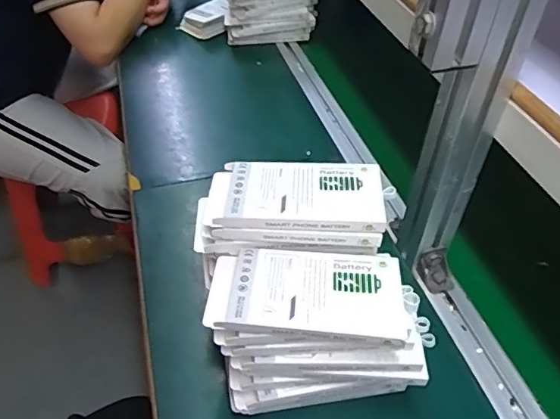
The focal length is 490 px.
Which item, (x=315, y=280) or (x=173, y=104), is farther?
(x=173, y=104)

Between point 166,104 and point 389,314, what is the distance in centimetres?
53.0

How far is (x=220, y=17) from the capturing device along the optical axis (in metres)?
0.900

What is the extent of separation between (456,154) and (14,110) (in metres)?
0.879

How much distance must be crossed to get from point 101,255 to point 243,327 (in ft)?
3.484

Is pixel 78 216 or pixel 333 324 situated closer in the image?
pixel 333 324

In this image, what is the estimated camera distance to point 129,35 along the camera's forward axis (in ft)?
2.863

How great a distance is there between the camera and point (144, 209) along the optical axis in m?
0.607

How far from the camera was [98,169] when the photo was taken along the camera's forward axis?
0.936 m

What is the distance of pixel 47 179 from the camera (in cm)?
95.4

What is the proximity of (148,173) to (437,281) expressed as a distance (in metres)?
0.386

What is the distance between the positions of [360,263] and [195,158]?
1.183ft

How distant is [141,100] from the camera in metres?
0.762

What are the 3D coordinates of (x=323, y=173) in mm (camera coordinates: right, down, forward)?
(39, -32, 445)

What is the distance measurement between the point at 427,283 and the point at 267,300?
0.763 ft

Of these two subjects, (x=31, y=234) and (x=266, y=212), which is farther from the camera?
(x=31, y=234)

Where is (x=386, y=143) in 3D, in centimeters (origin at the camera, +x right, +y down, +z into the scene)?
(20.3, -12.7, 95.5)

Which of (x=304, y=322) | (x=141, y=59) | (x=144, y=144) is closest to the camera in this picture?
(x=304, y=322)

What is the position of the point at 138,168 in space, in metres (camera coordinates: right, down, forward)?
(-0.194, -0.057, 0.656)

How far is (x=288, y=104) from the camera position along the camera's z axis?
81.0 centimetres

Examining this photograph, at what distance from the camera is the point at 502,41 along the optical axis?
372 millimetres

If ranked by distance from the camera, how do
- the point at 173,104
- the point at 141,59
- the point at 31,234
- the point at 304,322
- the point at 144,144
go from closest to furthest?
the point at 304,322, the point at 144,144, the point at 173,104, the point at 141,59, the point at 31,234

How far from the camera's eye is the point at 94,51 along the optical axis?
2.694 ft
